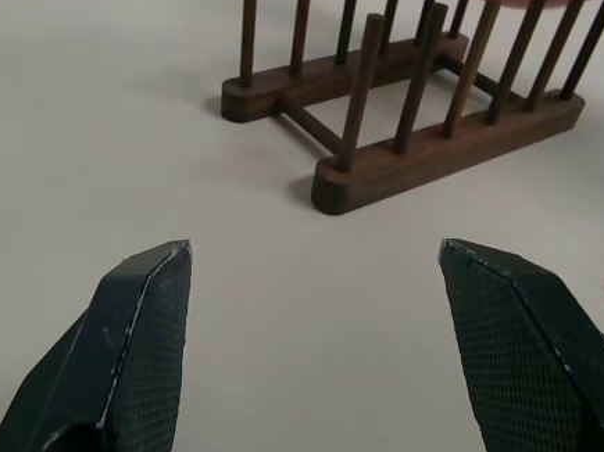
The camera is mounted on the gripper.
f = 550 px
[request] Please tell me the depth of the rack at pixel (406, 113) as seen from the camera. (Unit: centimetres)
[reply] Estimated at 26.6 cm.
[request] Please tell me the depth of the spot at pixel (481, 165) as seen from the camera. (Unit: centimetres)
[reply] Estimated at 31.4 cm.
[request] Please tell me the depth of the spot at pixel (493, 431) as seen from the camera. (Unit: centimetres)
[reply] Estimated at 8.5 cm.
[request] Please tell me the depth of the spot at pixel (59, 440) as seen from the camera. (Unit: centimetres)
[reply] Estimated at 5.7 cm.
[request] Please tell me the depth of the spot at pixel (218, 142) as seen from the camera. (Unit: centimetres)
[reply] Estimated at 29.7 cm.
[request] Please tell me the depth of the spot at pixel (261, 135) as seen from the camera. (Unit: centimetres)
[reply] Estimated at 30.8 cm.
